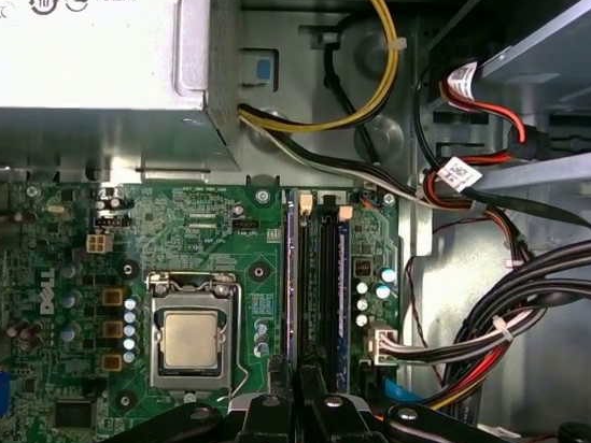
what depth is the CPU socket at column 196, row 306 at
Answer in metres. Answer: 0.241 metres.
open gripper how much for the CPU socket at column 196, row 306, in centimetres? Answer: 4.9 centimetres.
